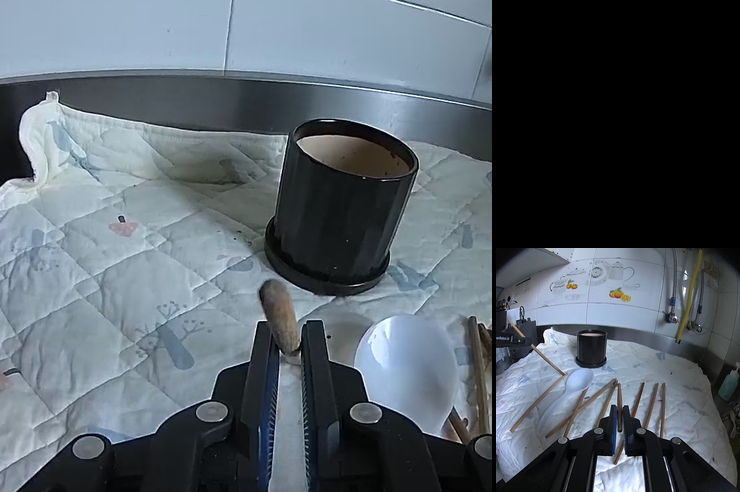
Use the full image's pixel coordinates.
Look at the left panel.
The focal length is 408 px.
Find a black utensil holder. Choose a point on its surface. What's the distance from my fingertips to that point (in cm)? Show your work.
Where the fingertips would meet: at (292, 332), depth ≈ 13.1 cm
Black utensil holder: at (335, 216), depth ≈ 29.6 cm
Forward = object depth - fingertip depth = 29.6 - 13.1 = 16.5 cm
Right of the fingertips ≈ 3.1 cm
Down from the fingertips ≈ -4.2 cm
Straight-line distance = √(forward² + right² + down²) = √(16.5² + 3.1² + (-4.2)²) = 17.3 cm
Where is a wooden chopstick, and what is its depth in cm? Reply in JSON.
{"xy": [480, 376], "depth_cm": 27.3}
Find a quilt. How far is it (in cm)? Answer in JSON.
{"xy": [94, 282], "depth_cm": 29.4}
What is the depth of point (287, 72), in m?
0.437
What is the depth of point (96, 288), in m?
0.290
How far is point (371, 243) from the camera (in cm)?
31.5
